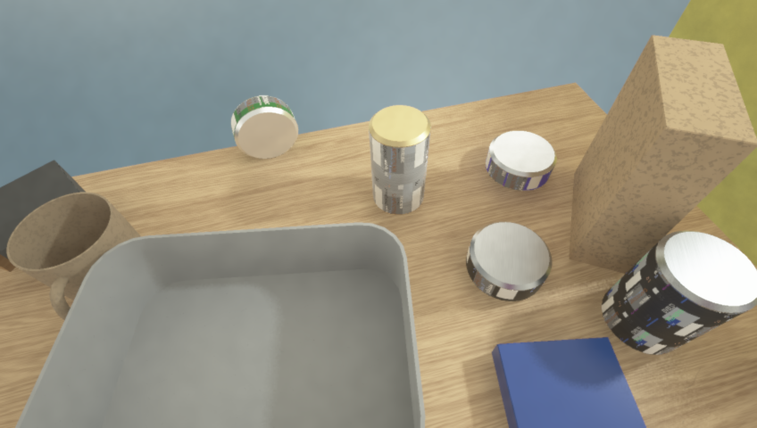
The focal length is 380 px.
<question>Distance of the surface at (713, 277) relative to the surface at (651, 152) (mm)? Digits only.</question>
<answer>108</answer>
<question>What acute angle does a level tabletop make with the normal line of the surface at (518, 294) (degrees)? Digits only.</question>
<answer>0</answer>
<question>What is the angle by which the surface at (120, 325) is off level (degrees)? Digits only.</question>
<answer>90</answer>
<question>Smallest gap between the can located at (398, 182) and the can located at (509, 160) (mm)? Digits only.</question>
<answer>93</answer>
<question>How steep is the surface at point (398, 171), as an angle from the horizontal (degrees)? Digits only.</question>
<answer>90</answer>
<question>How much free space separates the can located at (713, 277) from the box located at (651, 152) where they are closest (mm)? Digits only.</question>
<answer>15</answer>
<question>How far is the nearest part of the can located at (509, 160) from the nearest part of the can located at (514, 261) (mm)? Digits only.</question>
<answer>74</answer>
